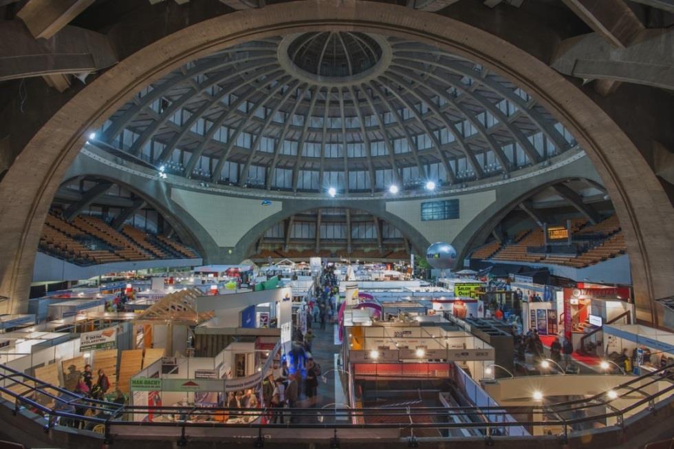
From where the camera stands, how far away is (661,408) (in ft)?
20.2

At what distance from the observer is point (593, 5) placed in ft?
23.9

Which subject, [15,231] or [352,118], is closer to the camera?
[15,231]

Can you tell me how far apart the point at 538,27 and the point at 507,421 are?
33.0 feet

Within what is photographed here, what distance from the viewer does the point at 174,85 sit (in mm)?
24719

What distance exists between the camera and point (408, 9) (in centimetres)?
983

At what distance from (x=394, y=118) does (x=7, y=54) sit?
3315 cm

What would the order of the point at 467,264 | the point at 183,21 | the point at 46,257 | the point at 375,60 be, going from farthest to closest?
the point at 467,264, the point at 375,60, the point at 46,257, the point at 183,21

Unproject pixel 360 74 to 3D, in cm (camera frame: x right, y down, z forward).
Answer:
(183, -1188, 2911)

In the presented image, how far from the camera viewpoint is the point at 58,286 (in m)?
25.2

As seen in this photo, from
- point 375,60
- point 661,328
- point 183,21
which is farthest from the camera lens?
point 375,60

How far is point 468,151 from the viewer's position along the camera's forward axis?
3534 cm

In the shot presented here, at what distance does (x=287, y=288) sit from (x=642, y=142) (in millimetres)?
14549

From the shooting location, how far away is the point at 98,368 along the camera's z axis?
1149 centimetres

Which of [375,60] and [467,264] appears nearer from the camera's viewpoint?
[375,60]

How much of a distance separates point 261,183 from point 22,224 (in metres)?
30.4

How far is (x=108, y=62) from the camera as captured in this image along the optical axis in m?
10.1

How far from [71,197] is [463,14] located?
31250 mm

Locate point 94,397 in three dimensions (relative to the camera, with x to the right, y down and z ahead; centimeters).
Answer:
(-649, 463, 981)

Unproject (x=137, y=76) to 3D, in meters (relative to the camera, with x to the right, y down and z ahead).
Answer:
(-6.08, -4.49, 11.16)

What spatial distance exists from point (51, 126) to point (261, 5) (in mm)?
7205

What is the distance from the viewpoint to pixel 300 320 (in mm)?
19047
